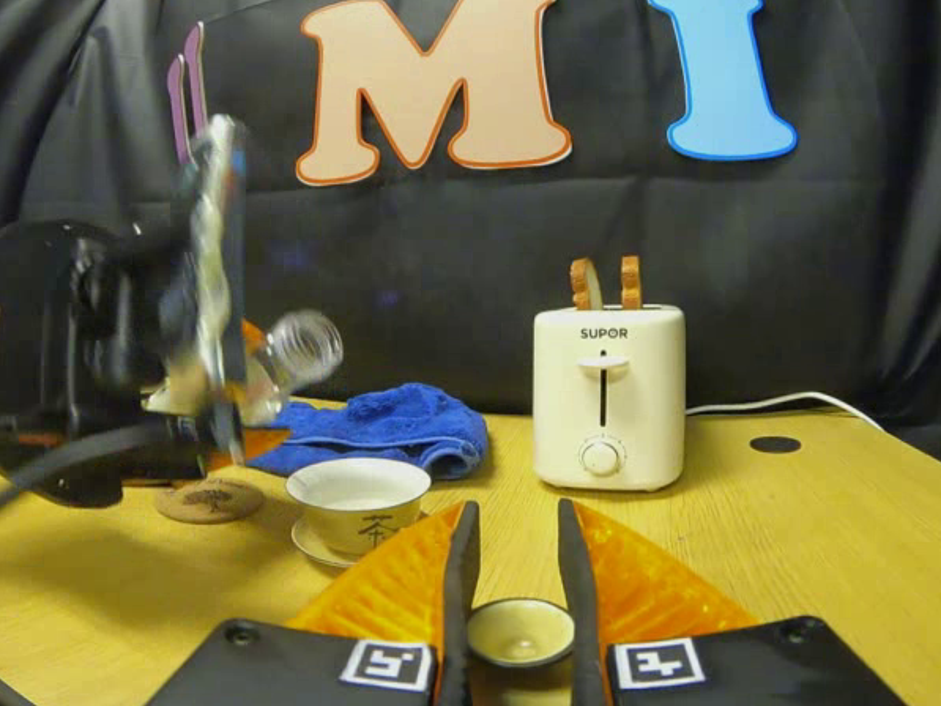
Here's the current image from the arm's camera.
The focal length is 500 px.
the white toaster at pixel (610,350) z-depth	38.0 centimetres.
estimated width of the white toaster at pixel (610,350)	12.5 centimetres.
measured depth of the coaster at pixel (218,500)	32.2 centimetres.
